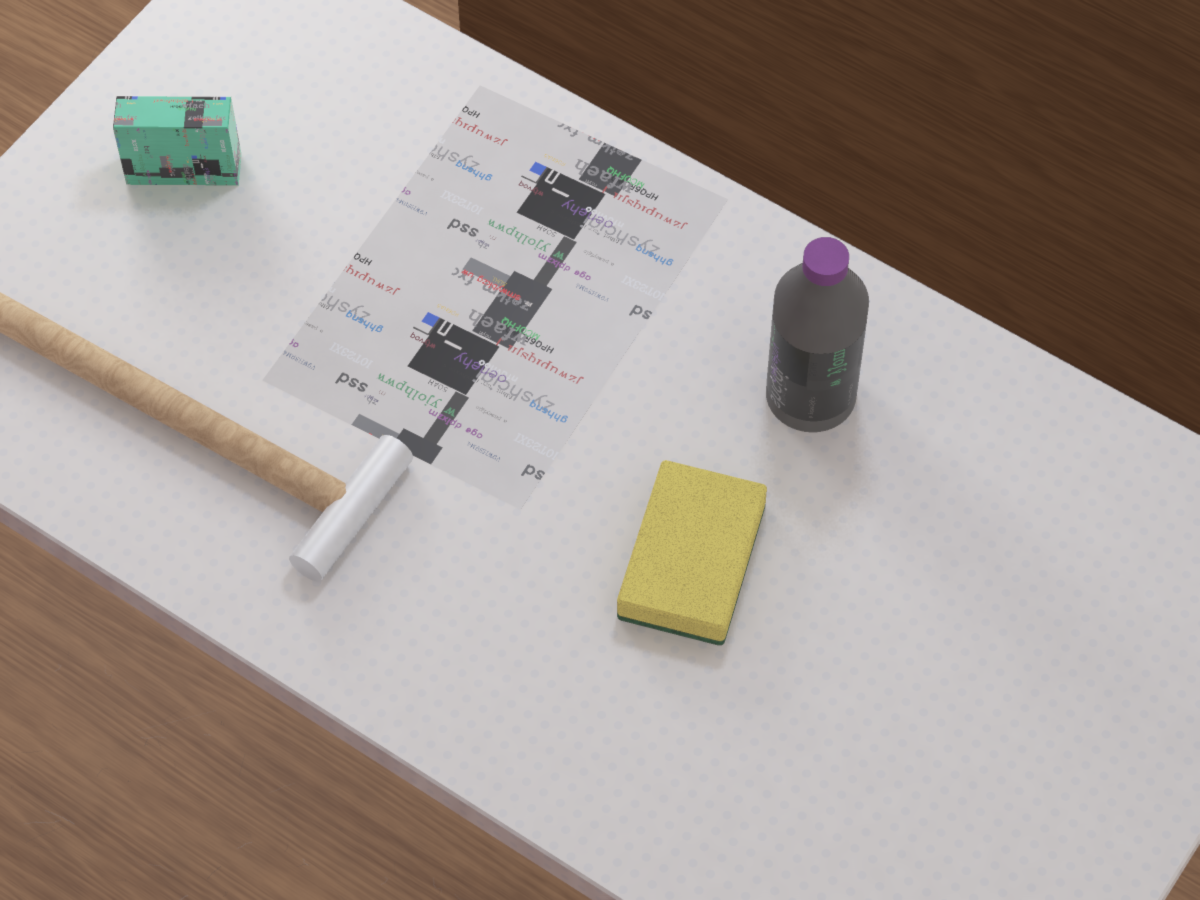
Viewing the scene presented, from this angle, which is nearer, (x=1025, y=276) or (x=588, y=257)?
(x=588, y=257)

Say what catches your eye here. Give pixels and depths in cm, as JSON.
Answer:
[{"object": "box", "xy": [177, 140], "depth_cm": 212.4}, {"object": "hammer", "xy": [226, 438], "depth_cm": 203.4}]

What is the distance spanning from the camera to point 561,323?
2.109 metres

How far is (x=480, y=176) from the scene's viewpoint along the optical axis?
2.174 m

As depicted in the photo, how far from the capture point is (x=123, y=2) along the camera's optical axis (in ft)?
10.514

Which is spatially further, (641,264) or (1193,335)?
(1193,335)

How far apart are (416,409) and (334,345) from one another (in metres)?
0.080

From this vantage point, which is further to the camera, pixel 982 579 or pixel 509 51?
pixel 509 51

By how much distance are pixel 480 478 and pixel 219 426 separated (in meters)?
0.182

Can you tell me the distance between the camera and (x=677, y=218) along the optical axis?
7.070 feet

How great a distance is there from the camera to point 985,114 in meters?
2.415

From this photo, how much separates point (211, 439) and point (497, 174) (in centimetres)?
30.5

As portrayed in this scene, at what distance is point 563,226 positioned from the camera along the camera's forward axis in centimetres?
215.2

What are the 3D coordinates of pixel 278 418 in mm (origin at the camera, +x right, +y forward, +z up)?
(-223, 2070, 22)

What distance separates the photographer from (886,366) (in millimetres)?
2091

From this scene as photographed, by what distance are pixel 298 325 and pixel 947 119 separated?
0.632 metres

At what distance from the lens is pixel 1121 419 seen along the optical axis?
206.8 cm

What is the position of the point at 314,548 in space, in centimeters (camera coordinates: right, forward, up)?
(-19.0, 198.8, -6.6)
